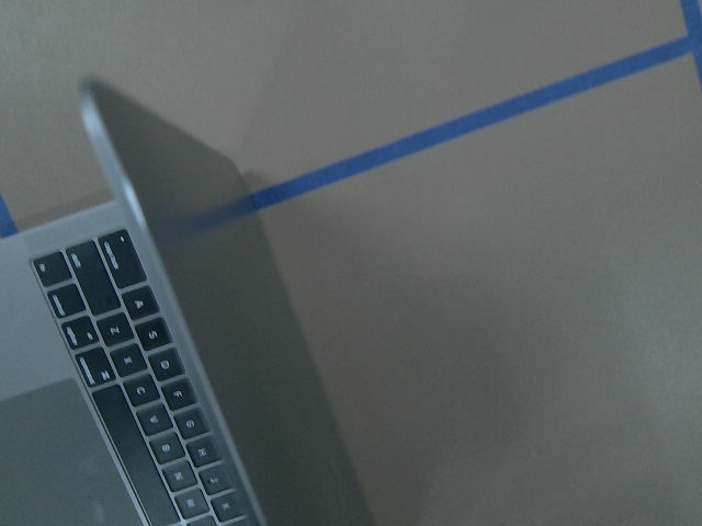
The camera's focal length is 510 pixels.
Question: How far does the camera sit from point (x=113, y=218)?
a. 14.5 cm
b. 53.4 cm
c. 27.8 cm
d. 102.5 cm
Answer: c

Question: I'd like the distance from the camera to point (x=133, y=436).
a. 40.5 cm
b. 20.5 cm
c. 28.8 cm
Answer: c

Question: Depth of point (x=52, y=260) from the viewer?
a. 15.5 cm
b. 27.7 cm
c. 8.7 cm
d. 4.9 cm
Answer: b

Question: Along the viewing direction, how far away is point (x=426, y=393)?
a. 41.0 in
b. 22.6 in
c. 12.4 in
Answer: c

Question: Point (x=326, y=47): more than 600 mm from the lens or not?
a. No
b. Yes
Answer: a

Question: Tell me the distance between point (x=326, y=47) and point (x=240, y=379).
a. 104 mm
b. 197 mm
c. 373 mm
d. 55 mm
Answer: b

